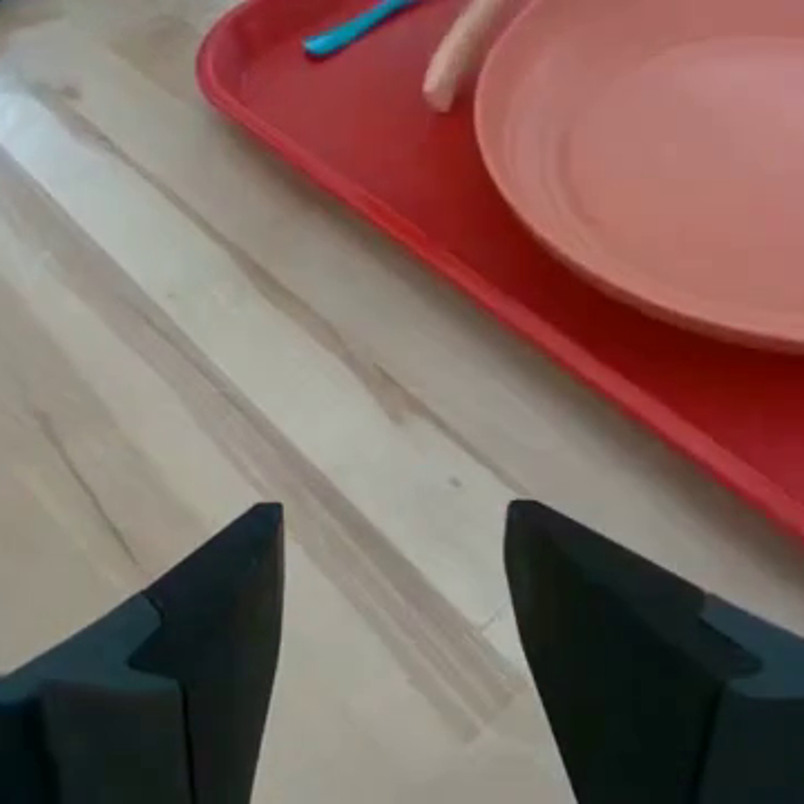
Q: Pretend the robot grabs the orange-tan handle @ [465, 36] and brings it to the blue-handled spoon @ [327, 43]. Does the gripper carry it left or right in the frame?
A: Left
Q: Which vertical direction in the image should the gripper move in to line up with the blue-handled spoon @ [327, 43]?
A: Up
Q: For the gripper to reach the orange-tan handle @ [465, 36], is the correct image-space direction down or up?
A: Up
